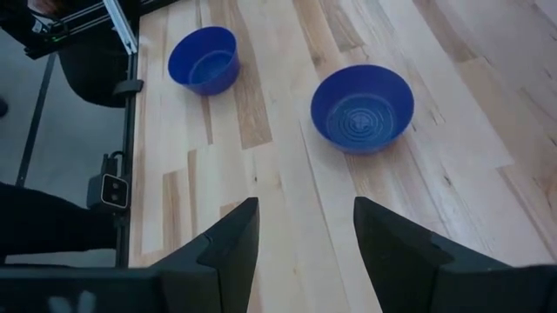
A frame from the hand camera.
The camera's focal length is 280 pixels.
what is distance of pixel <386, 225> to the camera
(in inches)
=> about 3.2 in
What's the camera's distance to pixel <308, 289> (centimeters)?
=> about 30.7 cm
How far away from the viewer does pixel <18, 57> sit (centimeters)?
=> about 225.2 cm
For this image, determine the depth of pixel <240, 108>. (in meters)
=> about 0.432 m
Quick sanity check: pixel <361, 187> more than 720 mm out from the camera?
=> no
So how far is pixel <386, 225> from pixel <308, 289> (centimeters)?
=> about 25.8 cm
